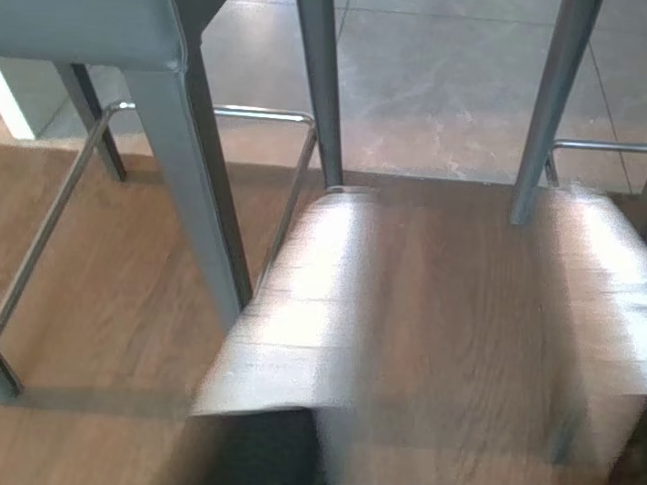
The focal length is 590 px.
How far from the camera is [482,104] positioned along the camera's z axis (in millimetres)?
1223

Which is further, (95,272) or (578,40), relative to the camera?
(95,272)

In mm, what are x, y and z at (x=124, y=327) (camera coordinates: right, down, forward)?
(-287, 125, 916)

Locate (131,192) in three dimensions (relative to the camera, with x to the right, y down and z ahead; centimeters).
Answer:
(-32.9, -8.9, 108.8)

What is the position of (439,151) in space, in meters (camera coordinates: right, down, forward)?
(0.230, -0.179, 1.133)

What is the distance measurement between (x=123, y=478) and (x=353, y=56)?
97.9 centimetres

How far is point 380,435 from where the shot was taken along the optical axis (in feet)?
2.572

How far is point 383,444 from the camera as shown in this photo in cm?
77.5

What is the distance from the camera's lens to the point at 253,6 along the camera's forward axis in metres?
1.493

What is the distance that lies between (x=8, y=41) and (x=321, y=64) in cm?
48.4

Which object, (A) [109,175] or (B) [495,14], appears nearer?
(A) [109,175]

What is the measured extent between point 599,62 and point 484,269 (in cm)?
71.4

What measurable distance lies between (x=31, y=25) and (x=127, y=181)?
2.471 feet

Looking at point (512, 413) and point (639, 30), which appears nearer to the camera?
point (512, 413)

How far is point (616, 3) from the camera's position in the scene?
1.489 meters

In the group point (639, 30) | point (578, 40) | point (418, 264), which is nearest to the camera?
point (578, 40)

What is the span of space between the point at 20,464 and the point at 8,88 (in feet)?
2.148

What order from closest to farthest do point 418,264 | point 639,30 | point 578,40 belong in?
1. point 578,40
2. point 418,264
3. point 639,30

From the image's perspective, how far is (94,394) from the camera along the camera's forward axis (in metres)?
0.852

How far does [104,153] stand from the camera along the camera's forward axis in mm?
1056

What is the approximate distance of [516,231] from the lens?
992 mm

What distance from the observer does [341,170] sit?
3.321 ft

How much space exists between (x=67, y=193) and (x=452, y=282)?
23.22 inches
